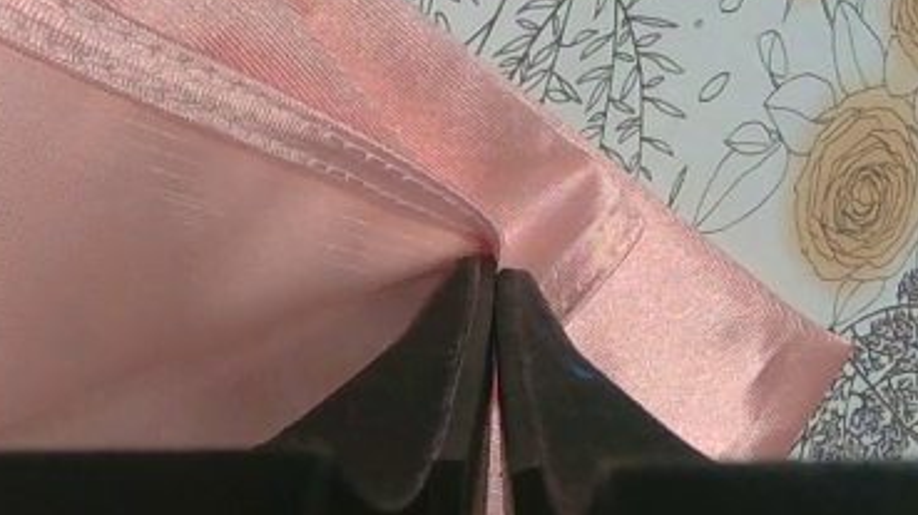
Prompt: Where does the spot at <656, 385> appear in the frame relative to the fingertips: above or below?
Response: below

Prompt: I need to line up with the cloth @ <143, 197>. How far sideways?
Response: left 4.4 cm

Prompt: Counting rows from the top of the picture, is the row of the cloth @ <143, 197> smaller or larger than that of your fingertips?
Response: smaller

